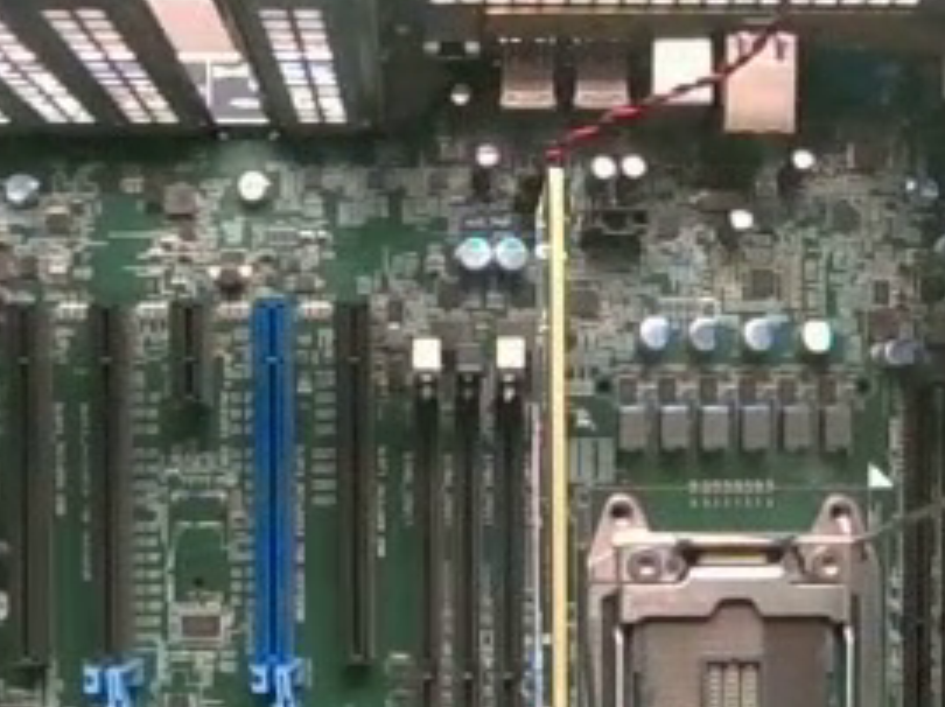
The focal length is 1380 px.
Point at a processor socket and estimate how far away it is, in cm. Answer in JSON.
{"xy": [733, 652], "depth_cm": 34.9}
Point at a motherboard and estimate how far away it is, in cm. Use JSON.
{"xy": [243, 372], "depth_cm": 34.8}
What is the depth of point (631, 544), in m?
0.35
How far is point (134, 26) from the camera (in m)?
0.27
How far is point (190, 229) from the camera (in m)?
0.35
